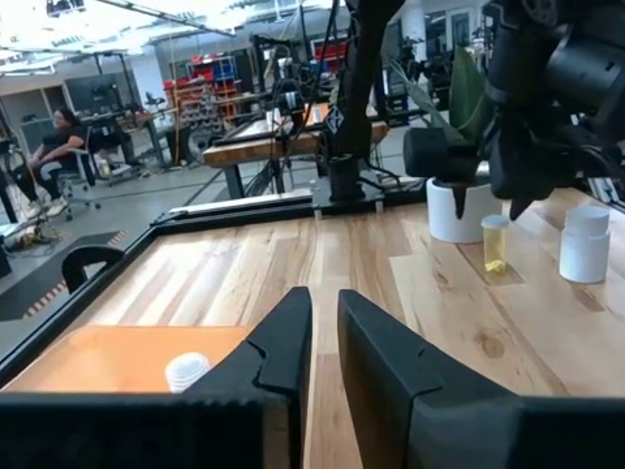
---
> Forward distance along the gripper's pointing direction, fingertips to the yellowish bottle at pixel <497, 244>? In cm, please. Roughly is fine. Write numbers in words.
Thirty-four centimetres
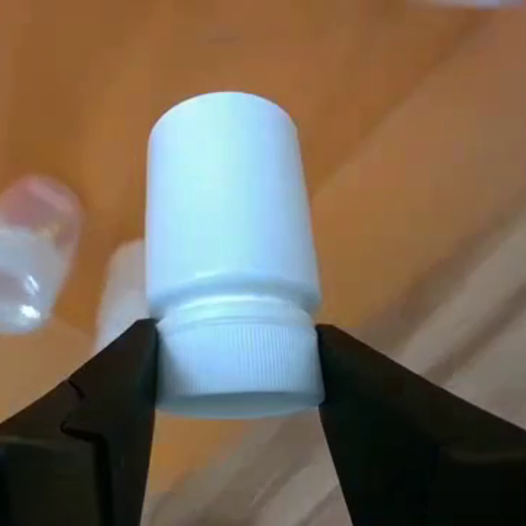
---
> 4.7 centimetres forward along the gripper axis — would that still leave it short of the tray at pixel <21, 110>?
Yep
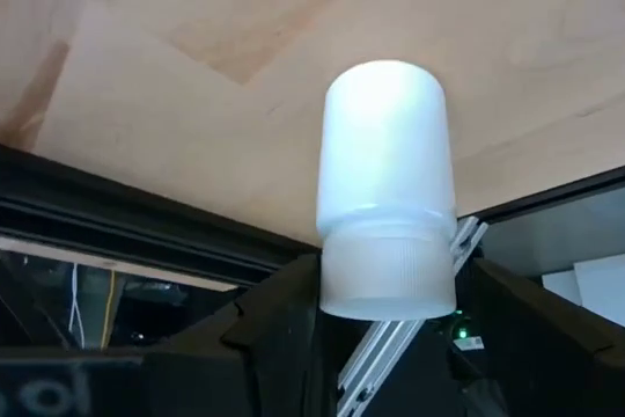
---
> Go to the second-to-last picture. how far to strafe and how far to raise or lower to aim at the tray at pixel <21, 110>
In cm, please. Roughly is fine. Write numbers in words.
Eight centimetres to the left / five centimetres up
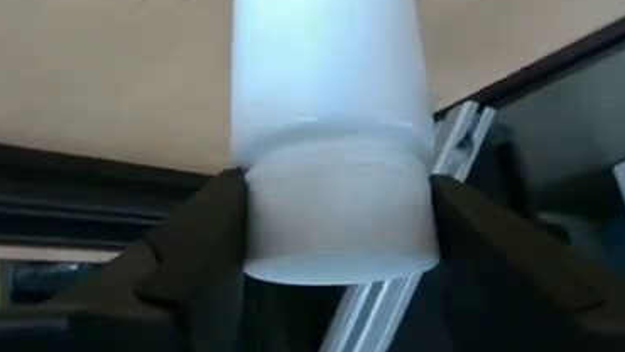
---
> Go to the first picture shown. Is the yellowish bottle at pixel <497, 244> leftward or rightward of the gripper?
Right
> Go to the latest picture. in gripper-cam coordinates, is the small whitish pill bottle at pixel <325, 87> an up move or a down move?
Up
